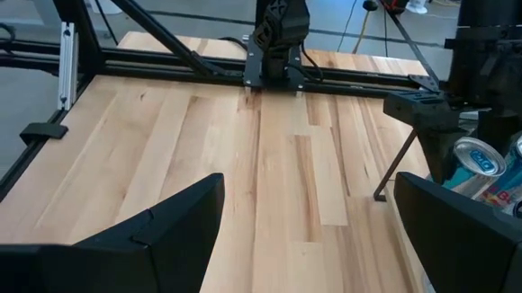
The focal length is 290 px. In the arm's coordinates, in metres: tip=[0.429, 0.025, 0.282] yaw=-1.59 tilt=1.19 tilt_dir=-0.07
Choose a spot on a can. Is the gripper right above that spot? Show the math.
Can: pixel (481, 164)
Spot straight below the gripper: below the picture
Gap right in the picture ~ 0.202 m
Gap up in the picture ~ 0.126 m
Picture right, in the arm's axes = (cos(yaw), sin(yaw)) = (cos(-1.59), sin(-1.59)) = (-0.019, -1.000)
Picture up, in the arm's axes = (-sin(yaw), cos(yaw)) = (1.000, -0.019)
Move = gap right * picture right + gap up * picture up = 0.202 * (-0.019, -1.000) + 0.126 * (1.000, -0.019) = (0.122, -0.204) m
New position = tip + move = (0.429, 0.025) + (0.122, -0.204) = (0.551, -0.179) m
Length of the move = sqrt(0.122**2 + (-0.204)**2) = 0.238 m
Lined up (within 0.02 m)? 0.238 >= 0.02, so no
